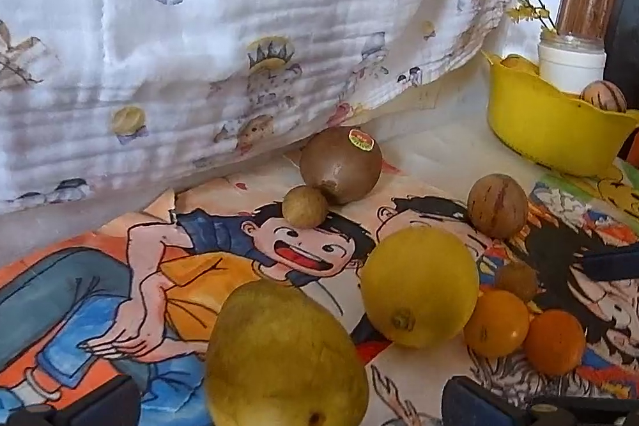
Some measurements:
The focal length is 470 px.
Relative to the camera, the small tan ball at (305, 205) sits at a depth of 28 cm.
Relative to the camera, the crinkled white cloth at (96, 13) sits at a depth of 14 cm.
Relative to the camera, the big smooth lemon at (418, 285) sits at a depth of 19 cm.
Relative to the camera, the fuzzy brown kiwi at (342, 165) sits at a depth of 30 cm.
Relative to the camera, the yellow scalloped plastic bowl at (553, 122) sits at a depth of 42 cm.
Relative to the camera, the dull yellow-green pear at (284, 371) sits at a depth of 13 cm.
